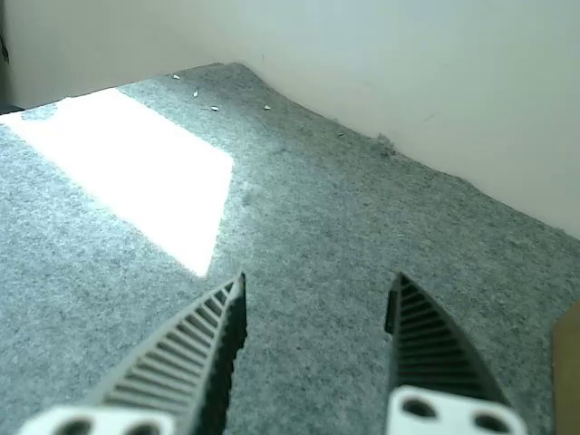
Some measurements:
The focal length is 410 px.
Query: Work out how much farther point <351, 65> lies from the camera than point <474, 362> does. Report lengths in cm.
Result: 34.1
Query: i need the depth for point <248, 358>
Report lengths in cm.
Result: 22.9
Query: Which one is farther, camera-wise: point <482, 202> or point <218, 232>?
Result: point <482, 202>
Query: Order point <207, 93> and point <276, 405> by distance to the camera: which is closest?
Result: point <276, 405>
Query: Compute the norm of the vector from point <207, 93> to point <474, 362>. Report lengths in cm.
Result: 40.7
